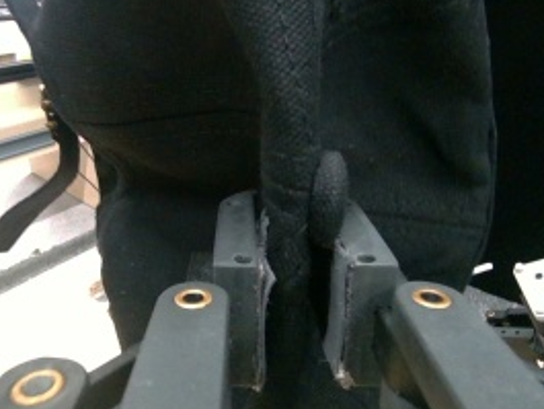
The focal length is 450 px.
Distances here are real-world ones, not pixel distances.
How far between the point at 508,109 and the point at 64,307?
106.0cm

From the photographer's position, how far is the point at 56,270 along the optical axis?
553 millimetres

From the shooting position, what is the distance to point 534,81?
105.2cm

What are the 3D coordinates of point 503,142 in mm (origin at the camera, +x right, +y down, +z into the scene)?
(563, -151, 1129)

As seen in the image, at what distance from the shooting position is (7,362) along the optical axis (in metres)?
0.422

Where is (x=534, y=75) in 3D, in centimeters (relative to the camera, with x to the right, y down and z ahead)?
(59.1, -29.3, 104.7)

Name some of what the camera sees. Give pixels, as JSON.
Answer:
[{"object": "cap", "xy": [265, 81]}]

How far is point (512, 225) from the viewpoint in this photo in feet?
3.877

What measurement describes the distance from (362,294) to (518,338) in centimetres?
33.6

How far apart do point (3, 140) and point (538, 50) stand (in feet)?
4.866

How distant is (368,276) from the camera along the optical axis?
0.083 metres

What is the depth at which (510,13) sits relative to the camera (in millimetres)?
1030

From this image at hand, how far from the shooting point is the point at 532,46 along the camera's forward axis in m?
1.032

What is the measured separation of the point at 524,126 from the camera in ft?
3.593
